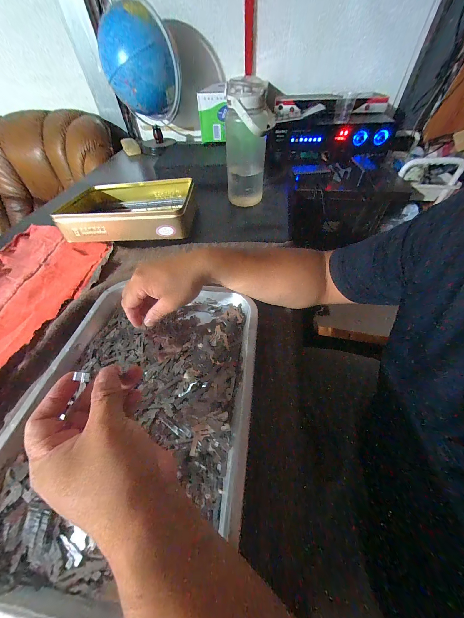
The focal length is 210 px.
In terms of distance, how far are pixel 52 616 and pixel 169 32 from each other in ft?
4.150

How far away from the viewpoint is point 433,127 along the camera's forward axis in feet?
3.126

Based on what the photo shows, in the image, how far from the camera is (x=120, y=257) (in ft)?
1.560

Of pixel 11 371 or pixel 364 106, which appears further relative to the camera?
pixel 364 106

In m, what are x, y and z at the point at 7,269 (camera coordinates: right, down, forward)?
(-0.497, -0.087, 0.474)

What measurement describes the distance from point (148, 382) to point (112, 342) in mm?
93

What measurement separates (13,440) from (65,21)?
1534mm

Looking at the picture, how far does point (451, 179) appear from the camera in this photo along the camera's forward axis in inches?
30.36

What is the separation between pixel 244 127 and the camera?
0.456 meters

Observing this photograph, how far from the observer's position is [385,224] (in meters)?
0.897

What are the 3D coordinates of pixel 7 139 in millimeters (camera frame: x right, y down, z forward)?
(-1103, -836, 1051)

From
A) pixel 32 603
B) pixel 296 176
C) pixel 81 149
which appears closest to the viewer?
pixel 32 603

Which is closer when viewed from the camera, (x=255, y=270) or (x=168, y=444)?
(x=168, y=444)

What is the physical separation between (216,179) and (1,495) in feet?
2.733

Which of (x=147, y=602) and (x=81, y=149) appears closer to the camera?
(x=147, y=602)

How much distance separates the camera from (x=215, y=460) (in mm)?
237

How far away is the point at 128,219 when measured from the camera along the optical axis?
1.498ft

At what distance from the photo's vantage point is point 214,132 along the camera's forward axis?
827 millimetres

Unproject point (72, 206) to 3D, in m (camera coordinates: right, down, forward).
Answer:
(-0.357, -0.230, 0.479)

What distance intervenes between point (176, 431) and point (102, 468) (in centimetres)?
11.7

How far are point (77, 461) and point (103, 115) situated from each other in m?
1.681

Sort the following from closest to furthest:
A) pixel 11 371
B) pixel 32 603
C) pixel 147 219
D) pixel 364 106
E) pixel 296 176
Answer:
pixel 32 603 → pixel 11 371 → pixel 147 219 → pixel 296 176 → pixel 364 106

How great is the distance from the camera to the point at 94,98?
110.8 cm
